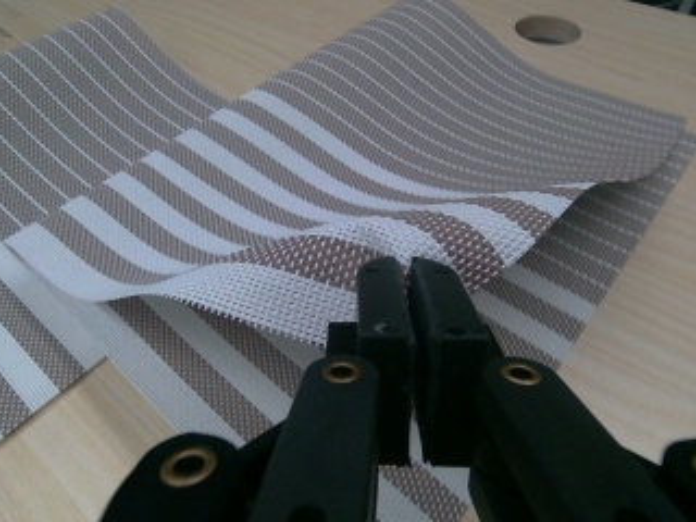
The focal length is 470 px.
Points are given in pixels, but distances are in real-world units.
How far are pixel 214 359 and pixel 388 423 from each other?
0.132 metres

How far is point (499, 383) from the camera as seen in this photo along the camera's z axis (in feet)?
0.224

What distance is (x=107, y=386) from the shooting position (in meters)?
0.191

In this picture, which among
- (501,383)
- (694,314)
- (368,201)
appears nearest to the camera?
(501,383)

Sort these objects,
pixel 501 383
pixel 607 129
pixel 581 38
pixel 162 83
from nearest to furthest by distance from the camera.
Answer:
pixel 501 383, pixel 607 129, pixel 162 83, pixel 581 38

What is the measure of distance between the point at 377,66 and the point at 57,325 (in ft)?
0.745

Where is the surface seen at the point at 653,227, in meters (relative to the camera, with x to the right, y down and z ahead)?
(0.150, -0.017, 0.228)

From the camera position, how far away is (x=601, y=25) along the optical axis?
0.359m

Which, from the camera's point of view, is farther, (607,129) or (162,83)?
(162,83)

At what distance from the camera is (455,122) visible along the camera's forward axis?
285 mm

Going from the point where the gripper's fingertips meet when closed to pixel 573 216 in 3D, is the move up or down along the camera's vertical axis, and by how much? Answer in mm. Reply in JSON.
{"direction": "up", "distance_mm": 31}

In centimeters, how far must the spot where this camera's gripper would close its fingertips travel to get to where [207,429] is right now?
10.6

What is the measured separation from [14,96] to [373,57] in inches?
8.55

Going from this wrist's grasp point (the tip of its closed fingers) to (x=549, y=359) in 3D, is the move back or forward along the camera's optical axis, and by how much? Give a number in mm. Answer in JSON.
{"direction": "forward", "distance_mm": 75}

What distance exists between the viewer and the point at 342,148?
271 millimetres

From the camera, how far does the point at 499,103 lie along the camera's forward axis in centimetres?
29.7

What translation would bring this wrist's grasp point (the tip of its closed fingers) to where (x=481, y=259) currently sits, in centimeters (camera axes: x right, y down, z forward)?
(3.1, -0.9, 3.5)

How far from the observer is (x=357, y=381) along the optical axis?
0.229ft

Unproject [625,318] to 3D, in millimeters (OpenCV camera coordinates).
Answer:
(117, 24, 197)

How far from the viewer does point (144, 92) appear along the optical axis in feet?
1.005

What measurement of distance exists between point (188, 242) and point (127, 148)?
9.1cm

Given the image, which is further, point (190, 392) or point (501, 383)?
point (190, 392)

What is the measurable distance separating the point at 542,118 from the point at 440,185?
90mm

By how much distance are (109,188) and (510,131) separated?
224mm

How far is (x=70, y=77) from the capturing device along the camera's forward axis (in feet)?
0.972

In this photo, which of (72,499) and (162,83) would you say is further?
(162,83)

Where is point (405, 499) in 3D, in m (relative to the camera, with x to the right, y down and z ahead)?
(0.020, 0.081, 0.159)
